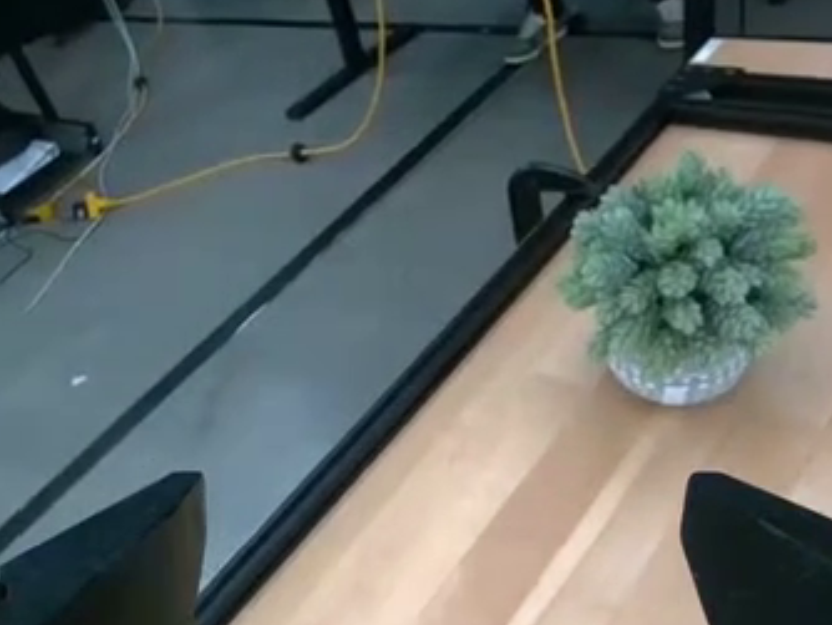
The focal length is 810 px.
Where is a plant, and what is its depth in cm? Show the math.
Location: (686, 275)
Edge pixels: (596, 318), (803, 218)
Size in pixels = √((803 - 596)² + (318 - 218)²) = 230 px
Physical size ≈ 13.7 cm
Depth = focal length · physical size / size in pixels = 810 · 13.7 / 230 = 48.2 cm
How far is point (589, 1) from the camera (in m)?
3.11
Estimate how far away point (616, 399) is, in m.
0.55
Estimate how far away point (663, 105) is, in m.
0.78
